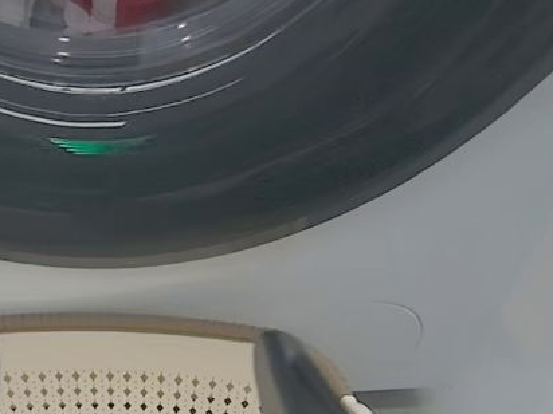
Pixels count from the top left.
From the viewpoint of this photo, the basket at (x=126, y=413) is 42.6 centimeters away.
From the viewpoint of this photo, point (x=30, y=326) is 38.9 centimeters away.
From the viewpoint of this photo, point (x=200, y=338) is 40.9 centimeters away.
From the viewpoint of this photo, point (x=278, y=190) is 34.1 centimeters away.
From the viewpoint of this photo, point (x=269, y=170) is 33.6 centimeters away.
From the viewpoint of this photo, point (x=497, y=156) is 40.0 centimeters away.
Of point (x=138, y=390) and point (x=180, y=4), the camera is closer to point (x=180, y=4).
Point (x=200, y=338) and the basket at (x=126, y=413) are 7.9 centimeters apart.
